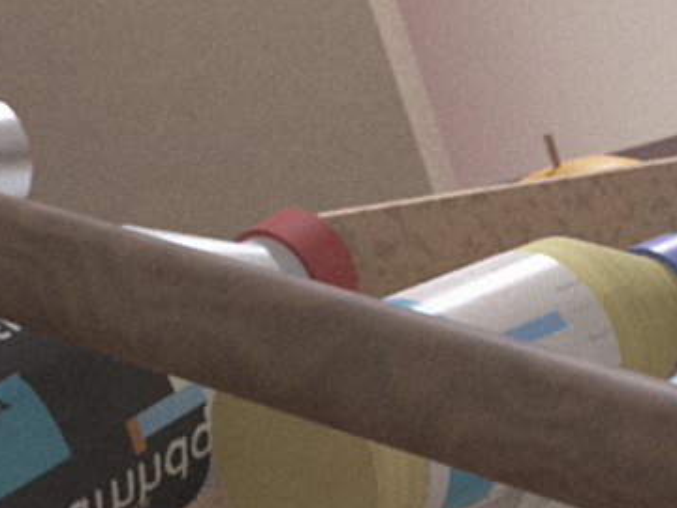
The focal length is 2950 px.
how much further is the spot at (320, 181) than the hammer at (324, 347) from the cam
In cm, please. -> 191.4 centimetres
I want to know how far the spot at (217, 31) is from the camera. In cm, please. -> 242.5 centimetres
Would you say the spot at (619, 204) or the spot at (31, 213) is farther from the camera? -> the spot at (619, 204)
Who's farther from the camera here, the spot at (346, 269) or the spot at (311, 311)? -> the spot at (346, 269)
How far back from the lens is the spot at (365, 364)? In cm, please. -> 51.3 centimetres
